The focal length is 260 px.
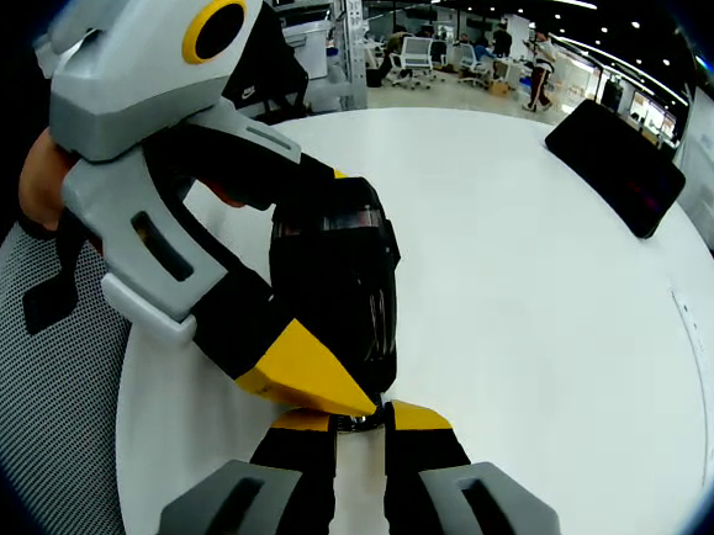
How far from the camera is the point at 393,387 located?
0.13m

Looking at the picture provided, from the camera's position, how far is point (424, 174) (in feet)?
0.84

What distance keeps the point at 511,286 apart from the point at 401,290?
0.08 metres

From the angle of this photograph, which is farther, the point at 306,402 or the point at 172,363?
the point at 172,363

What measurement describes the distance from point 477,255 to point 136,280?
0.20 metres

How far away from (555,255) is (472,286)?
91mm

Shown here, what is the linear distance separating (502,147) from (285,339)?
372mm

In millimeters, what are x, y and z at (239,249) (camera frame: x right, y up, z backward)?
(-105, 16, -218)

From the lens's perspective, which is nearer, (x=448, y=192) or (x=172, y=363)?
(x=172, y=363)

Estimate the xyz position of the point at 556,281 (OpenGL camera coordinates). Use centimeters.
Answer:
(15.2, -1.0, -15.7)

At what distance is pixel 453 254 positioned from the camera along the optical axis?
18.5 cm

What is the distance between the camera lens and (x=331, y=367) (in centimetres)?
7.9

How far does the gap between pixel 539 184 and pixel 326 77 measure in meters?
1.13

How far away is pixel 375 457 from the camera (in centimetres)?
10.9

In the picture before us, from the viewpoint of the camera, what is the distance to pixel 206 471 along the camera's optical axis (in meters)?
0.10

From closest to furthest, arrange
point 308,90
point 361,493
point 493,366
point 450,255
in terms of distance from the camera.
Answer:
point 361,493
point 493,366
point 450,255
point 308,90

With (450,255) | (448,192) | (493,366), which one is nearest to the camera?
(493,366)

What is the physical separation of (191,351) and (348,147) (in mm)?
298

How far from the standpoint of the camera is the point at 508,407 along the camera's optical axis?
0.369 ft

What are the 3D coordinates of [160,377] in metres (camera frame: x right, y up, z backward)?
(-0.145, -0.080, -0.139)

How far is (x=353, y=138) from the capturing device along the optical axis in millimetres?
341

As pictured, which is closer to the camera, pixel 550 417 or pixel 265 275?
pixel 550 417

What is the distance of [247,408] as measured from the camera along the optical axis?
0.13m
